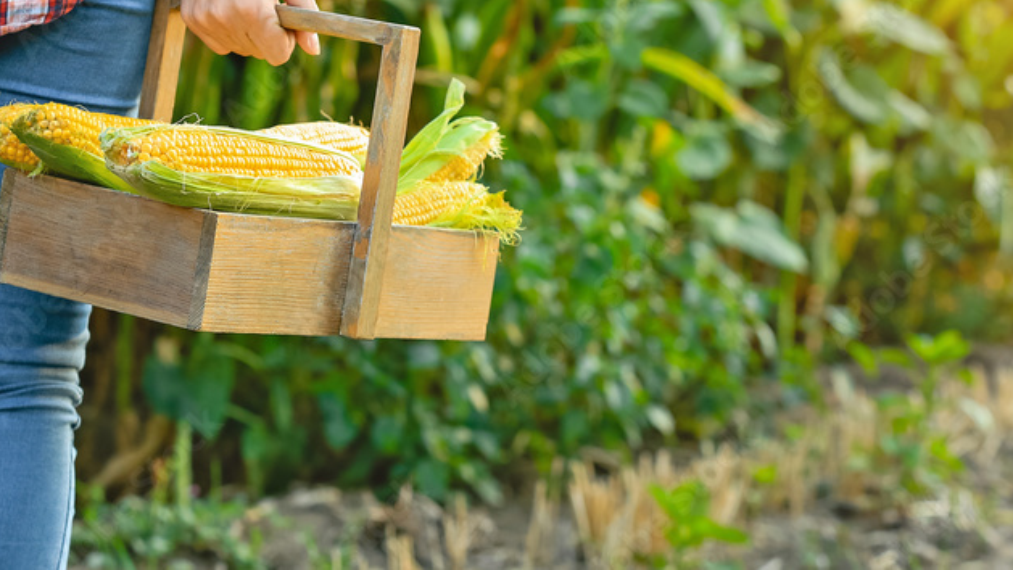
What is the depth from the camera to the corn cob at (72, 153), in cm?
388.7
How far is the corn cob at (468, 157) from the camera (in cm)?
407.7
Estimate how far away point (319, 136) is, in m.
4.05
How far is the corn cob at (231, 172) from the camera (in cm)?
390.7
